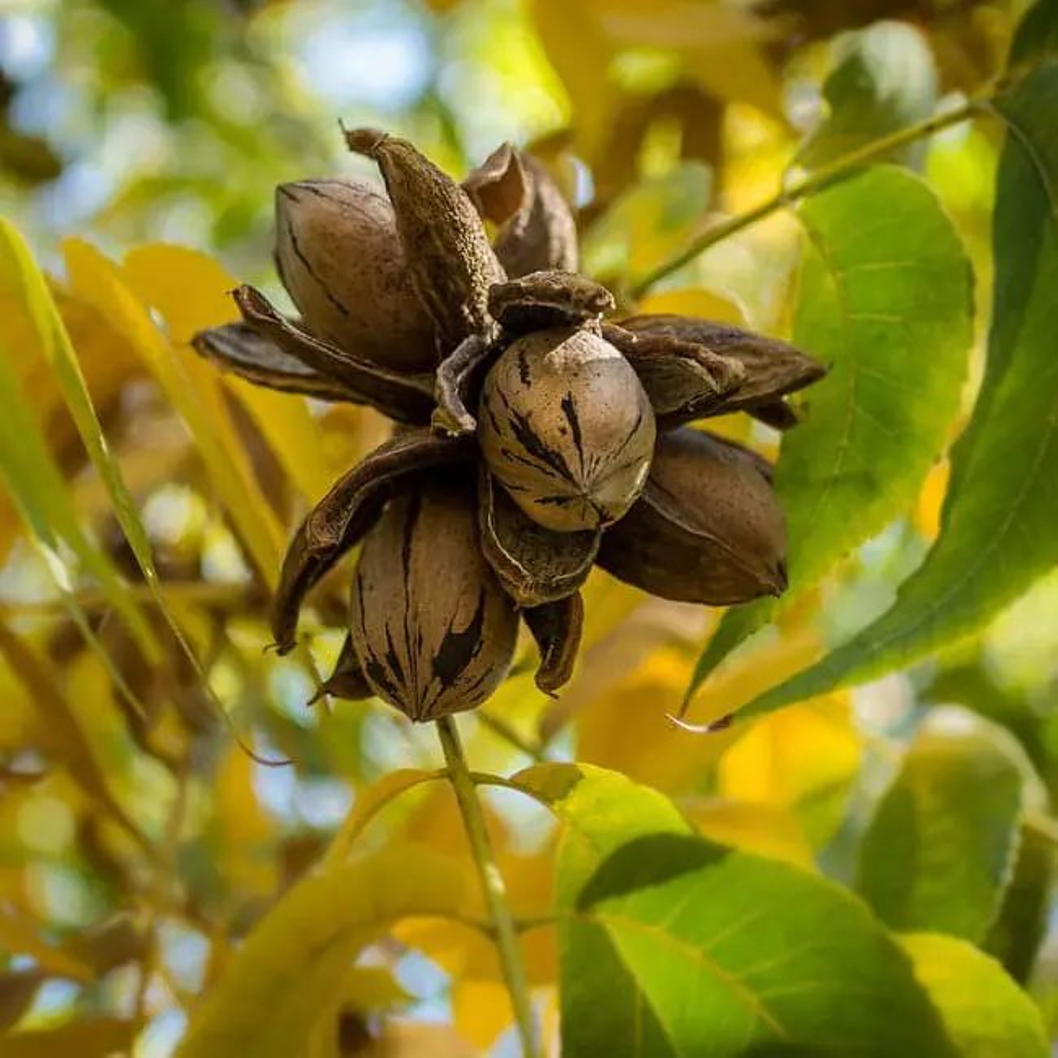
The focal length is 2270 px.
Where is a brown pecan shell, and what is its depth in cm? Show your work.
Position in the image: (430, 607)
Endpoints: (420, 489), (440, 715)
Size in the image = √((440 − 420)² + (715 − 489)²) = 227 px
Actual size ≈ 3.0 cm
Depth = focal length × actual size / size in the image = 2270 × 3.0 / 227 = 30.0 cm
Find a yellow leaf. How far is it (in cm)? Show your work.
Position in the image: (187, 402)
Endpoints: (80, 240), (275, 585)
Size in the image = √((275 − 80)² + (585 − 240)²) = 396 px
Actual size ≈ 5.8 cm
Depth = focal length × actual size / size in the image = 2270 × 5.8 / 396 = 33.2 cm
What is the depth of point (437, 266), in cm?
30.0
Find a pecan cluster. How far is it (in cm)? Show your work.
Position in the image: (498, 427)
Endpoints: (288, 187), (703, 603)
Size in the image = √((703 − 288)² + (603 − 187)²) = 588 px
Actual size ≈ 7.8 cm
Depth = focal length × actual size / size in the image = 2270 × 7.8 / 588 = 30.1 cm
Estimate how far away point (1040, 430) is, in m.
0.33
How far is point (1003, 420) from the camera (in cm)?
33.4
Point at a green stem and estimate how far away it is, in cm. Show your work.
Position in the image: (811, 186)
Endpoints: (632, 290), (993, 88)
Size in the image = √((993 − 632)² + (290 − 88)²) = 414 px
Actual size ≈ 6.4 cm
Depth = focal length × actual size / size in the image = 2270 × 6.4 / 414 = 35.1 cm
